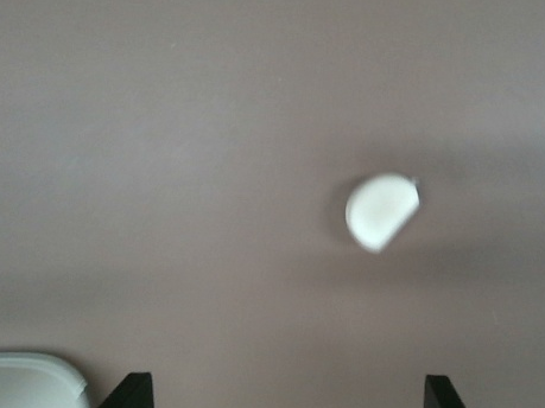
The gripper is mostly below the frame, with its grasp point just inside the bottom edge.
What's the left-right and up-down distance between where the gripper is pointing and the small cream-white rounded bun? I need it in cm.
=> 6.3 to the right; 6.3 up
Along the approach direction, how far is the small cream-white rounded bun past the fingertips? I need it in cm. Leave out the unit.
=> 21.7
